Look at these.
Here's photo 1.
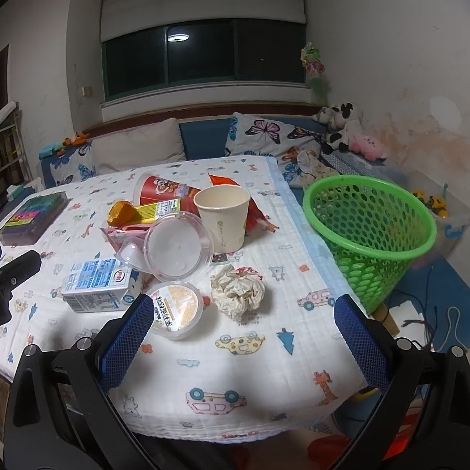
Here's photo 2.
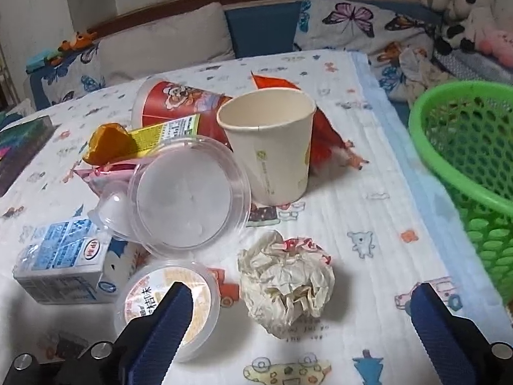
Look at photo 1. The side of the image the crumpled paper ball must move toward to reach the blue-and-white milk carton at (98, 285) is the left.
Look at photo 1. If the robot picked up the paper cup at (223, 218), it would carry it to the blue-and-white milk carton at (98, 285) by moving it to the left in the frame.
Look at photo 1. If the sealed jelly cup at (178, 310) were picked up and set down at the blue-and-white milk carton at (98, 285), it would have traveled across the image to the left.
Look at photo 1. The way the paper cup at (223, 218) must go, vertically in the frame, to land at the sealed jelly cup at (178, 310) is down.
